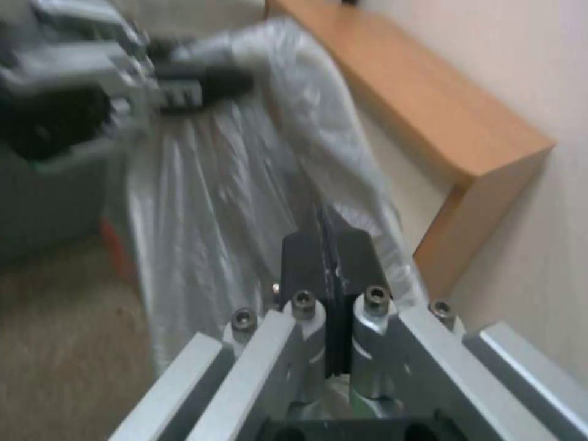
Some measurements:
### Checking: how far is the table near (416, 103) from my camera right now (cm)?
Estimated at 36.7cm.

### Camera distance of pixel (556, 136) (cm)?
The camera is 49.5cm from pixel (556, 136).

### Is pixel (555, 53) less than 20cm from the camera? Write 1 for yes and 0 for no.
0

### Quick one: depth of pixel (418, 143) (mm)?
Looks like 319mm.

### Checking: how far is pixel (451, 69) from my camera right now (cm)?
Roughly 57.2cm from the viewpoint.

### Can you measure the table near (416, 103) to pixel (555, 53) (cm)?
About 30.9cm apart.

